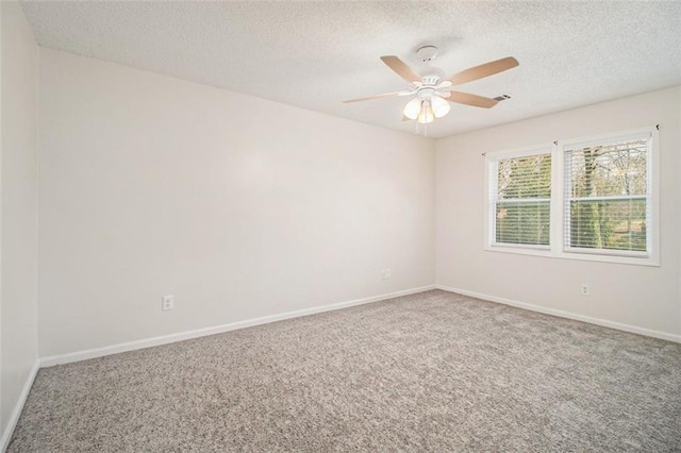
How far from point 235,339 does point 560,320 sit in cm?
358

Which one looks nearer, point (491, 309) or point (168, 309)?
point (168, 309)

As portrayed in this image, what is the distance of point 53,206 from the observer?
2471mm

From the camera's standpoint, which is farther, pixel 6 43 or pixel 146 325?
pixel 146 325

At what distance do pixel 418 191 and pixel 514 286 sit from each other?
1.90 meters

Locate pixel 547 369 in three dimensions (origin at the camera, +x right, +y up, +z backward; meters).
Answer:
(1.60, -1.11, -2.48)

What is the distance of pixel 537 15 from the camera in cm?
202

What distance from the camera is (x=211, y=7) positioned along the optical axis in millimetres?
2000

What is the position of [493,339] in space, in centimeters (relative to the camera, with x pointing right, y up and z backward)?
(147, -109, -308)

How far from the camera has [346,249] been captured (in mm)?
4203

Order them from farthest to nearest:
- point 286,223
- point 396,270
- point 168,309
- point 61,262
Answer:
point 396,270 → point 286,223 → point 168,309 → point 61,262

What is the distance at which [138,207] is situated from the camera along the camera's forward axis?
9.20ft

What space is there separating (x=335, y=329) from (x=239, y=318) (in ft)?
3.31

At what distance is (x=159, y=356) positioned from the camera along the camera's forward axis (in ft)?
8.67

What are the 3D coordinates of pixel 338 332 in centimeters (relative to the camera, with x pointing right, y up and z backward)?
(-2, -108, -327)

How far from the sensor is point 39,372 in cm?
234

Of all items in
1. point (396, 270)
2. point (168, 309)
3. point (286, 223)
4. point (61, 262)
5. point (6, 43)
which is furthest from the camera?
point (396, 270)

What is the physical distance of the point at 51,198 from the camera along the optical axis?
2463mm

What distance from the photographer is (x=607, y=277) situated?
3.52 metres

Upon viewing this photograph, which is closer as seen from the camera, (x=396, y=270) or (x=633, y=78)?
(x=633, y=78)

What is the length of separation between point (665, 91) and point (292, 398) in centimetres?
439

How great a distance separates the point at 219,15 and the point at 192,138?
1276 mm

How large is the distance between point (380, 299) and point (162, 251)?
2.85 m
